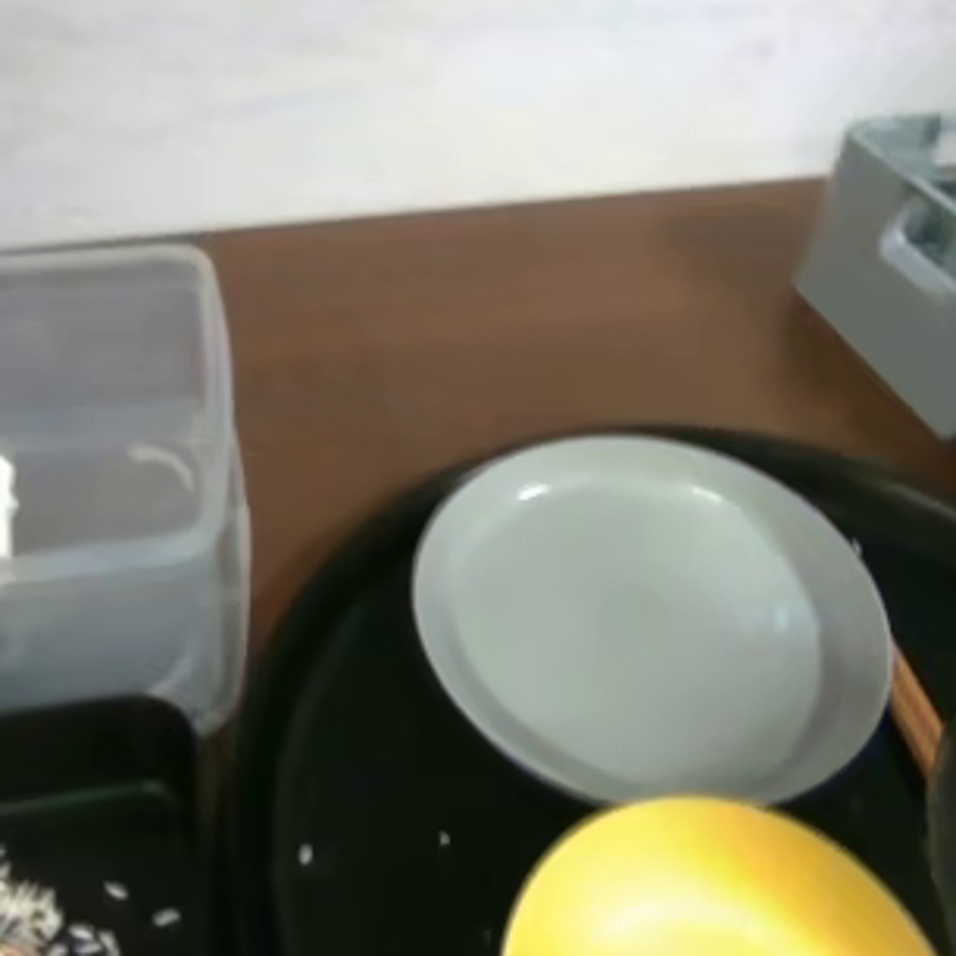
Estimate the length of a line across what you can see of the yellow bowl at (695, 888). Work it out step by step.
Real size ~ 10.2 cm
Edges: (526, 888), (885, 888)
Apparent size = 885 - 526 = 359 px
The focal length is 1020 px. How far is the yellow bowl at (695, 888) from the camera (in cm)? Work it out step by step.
Distance = focal length * real size / apparent size = 1020 * 10.2 / 359 = 29.0 cm
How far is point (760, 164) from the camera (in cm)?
73.4
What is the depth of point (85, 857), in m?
0.333
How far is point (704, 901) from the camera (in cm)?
30.6
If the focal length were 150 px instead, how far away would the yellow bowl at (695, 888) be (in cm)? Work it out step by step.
Distance = focal length * real size / apparent size = 150 * 10.2 / 359 = 4.3 cm
